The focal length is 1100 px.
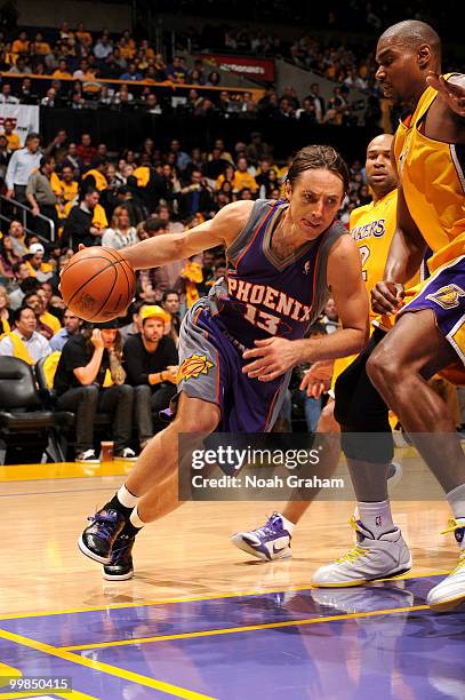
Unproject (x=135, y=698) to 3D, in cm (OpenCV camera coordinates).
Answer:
(-25, 90, 286)

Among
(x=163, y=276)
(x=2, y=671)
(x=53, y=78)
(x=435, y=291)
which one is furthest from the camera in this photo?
(x=53, y=78)

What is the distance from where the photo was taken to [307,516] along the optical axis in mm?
6605

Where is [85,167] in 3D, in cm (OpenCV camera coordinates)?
(-215, -266, 1609)

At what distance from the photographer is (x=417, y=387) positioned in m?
3.61

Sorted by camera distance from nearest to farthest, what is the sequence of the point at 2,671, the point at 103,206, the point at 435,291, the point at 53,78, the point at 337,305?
the point at 2,671 < the point at 435,291 < the point at 337,305 < the point at 103,206 < the point at 53,78

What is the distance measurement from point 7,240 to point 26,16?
1089cm

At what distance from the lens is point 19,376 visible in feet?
30.7

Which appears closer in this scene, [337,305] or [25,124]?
[337,305]

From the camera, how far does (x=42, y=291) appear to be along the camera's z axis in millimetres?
10992

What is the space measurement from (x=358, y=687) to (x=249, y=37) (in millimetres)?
23606

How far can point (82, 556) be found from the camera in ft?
17.1

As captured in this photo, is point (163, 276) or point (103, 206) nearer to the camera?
point (163, 276)

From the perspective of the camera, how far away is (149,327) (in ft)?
31.5

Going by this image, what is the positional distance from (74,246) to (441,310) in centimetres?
1121

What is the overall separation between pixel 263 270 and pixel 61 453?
5460 mm

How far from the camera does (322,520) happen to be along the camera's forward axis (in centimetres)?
642

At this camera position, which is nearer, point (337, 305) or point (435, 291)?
point (435, 291)

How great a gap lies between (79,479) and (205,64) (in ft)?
52.9

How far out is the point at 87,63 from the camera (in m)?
19.3

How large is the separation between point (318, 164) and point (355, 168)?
15737mm

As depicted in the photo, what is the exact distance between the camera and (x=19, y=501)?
7.04 metres

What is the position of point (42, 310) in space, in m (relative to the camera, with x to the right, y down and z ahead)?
(-1.87, -0.39, 10.86)
